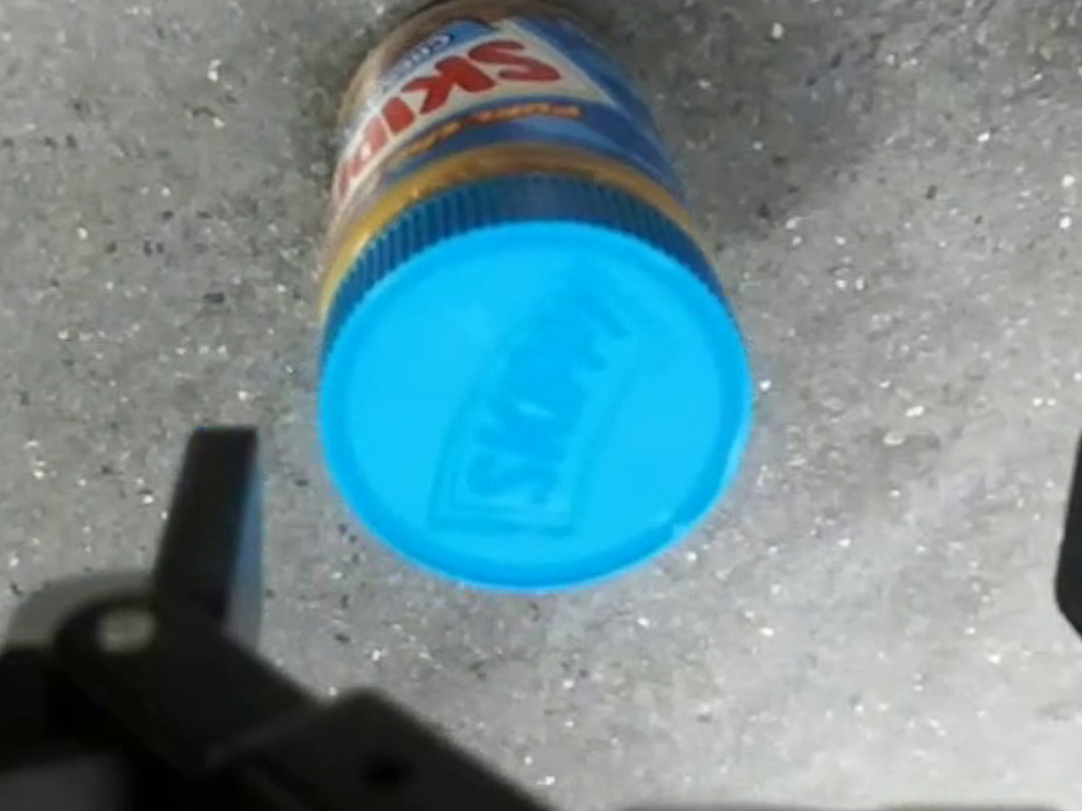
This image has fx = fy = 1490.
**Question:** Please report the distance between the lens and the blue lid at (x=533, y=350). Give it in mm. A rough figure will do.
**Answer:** ~237 mm.

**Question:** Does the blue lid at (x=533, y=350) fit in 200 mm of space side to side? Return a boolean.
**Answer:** True

